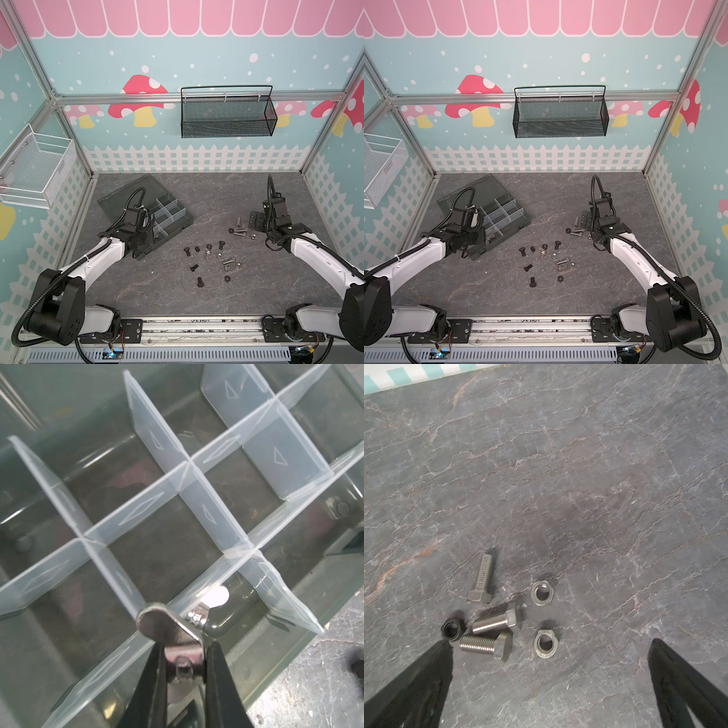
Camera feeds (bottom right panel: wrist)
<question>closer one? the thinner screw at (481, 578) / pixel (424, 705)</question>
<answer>Pixel (424, 705)</answer>
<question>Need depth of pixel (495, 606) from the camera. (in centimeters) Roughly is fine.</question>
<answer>Approximately 23 centimeters</answer>
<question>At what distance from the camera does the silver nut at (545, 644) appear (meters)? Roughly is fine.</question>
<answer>Approximately 0.22 meters</answer>
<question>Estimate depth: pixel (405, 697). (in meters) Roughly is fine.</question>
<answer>Approximately 0.07 meters</answer>
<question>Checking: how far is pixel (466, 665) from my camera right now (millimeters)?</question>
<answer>Approximately 220 millimeters</answer>
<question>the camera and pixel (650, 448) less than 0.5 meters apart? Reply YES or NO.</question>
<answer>YES</answer>
